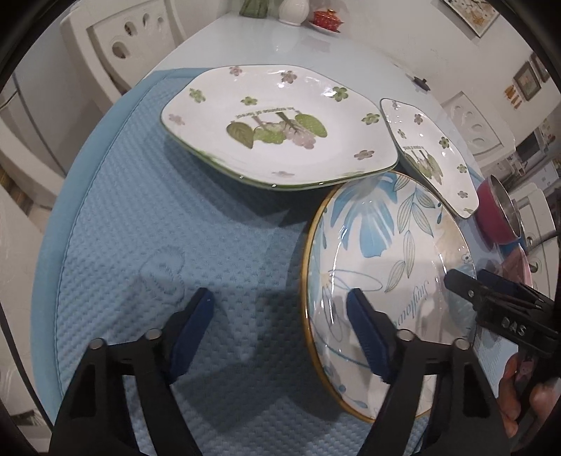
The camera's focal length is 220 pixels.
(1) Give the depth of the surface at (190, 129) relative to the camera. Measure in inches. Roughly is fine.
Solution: 5
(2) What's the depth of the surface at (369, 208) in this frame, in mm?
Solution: 160
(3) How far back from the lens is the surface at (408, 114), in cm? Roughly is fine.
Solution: 24
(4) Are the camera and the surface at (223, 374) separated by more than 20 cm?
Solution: No.
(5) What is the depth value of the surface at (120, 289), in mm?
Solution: 100
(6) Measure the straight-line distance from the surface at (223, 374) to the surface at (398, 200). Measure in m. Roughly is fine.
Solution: 0.19
